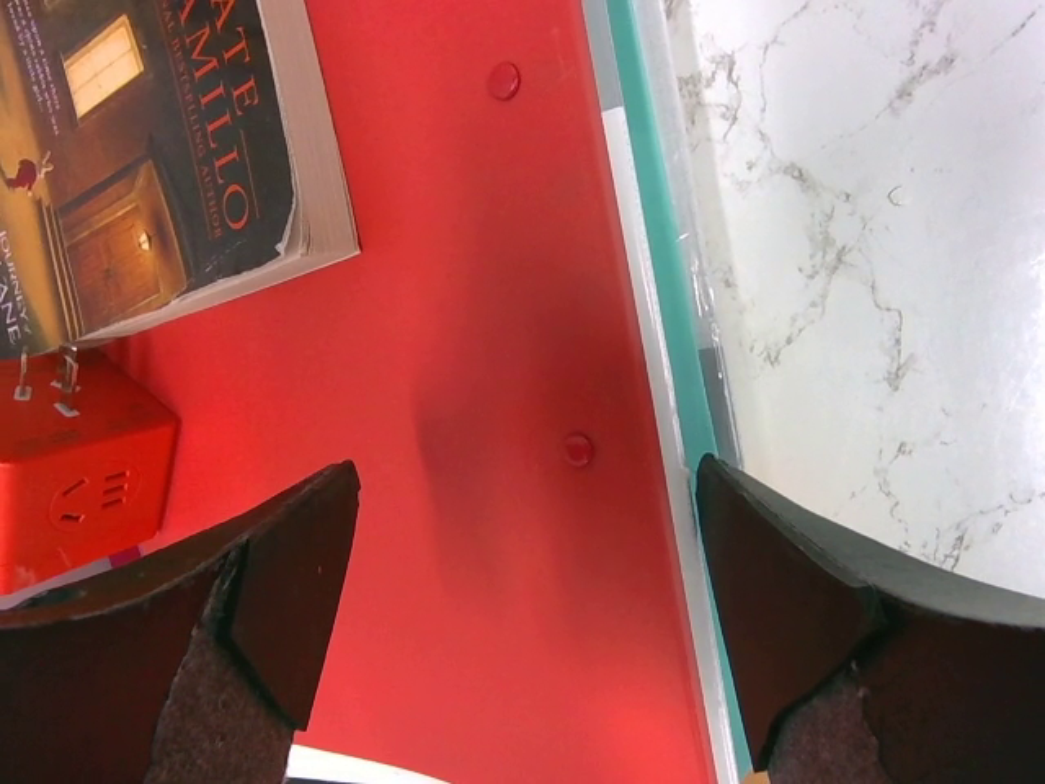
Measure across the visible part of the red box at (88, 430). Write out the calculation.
Physical size ≈ 8.1 cm
Edge pixels: (88, 353), (88, 562)
Size in the image = 562 - 353 = 209 px
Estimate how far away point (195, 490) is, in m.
0.249
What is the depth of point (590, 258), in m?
0.144
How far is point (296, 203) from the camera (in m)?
0.164
